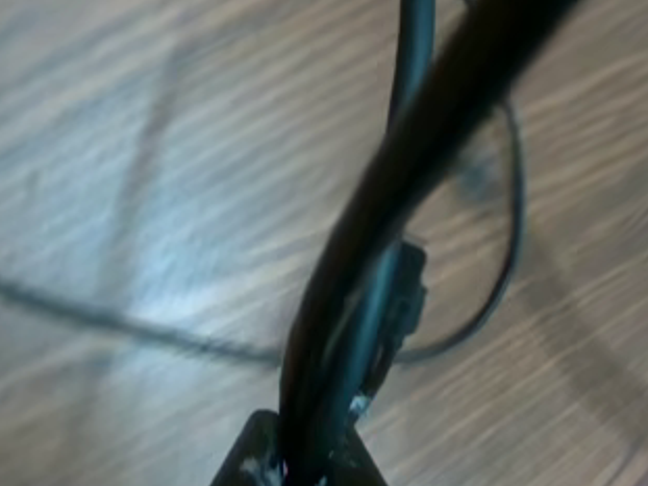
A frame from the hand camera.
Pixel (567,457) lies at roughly 31.0 cm from the camera.
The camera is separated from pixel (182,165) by 26.6 cm.
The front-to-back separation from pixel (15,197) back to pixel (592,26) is 11.6 cm.
